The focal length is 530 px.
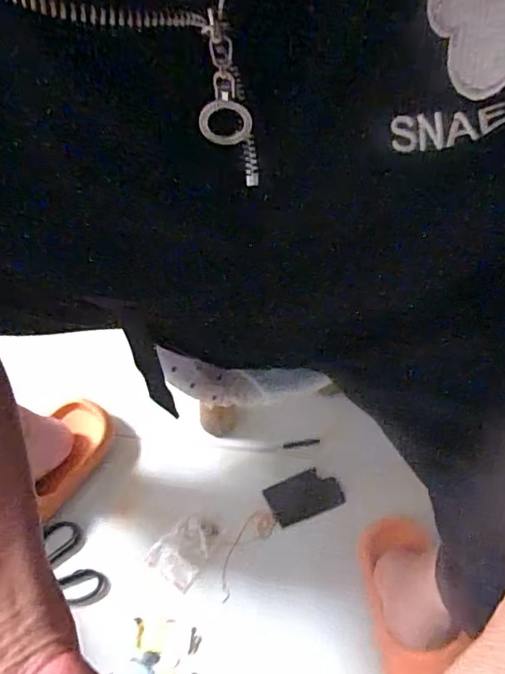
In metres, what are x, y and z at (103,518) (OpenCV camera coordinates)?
(-0.172, 0.213, 0.591)

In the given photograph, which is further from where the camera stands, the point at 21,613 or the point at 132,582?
the point at 132,582

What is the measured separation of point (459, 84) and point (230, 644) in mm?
563

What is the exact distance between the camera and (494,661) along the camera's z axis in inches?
4.16

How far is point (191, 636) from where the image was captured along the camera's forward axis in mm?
544

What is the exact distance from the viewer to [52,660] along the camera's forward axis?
0.783 feet

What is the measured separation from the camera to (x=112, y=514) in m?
0.596

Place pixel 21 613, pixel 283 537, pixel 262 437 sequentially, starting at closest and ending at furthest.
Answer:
pixel 21 613 < pixel 283 537 < pixel 262 437

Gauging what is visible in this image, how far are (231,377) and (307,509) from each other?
0.212m

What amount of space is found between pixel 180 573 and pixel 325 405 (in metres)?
0.265

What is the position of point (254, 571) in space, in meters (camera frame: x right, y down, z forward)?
(0.001, 0.274, 0.572)

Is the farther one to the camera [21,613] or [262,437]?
[262,437]

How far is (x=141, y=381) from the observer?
22.69 inches

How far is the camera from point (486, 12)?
151mm

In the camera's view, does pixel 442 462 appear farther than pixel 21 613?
Yes

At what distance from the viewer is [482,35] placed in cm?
15.2

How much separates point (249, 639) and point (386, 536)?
0.632ft

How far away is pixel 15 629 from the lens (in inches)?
9.54

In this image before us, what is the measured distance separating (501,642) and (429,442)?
0.227 metres

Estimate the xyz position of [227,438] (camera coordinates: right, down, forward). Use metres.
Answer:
(-0.031, 0.131, 0.647)

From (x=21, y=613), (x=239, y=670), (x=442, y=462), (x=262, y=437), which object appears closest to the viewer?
(x=21, y=613)

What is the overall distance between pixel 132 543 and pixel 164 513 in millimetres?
49

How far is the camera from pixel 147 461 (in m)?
0.630
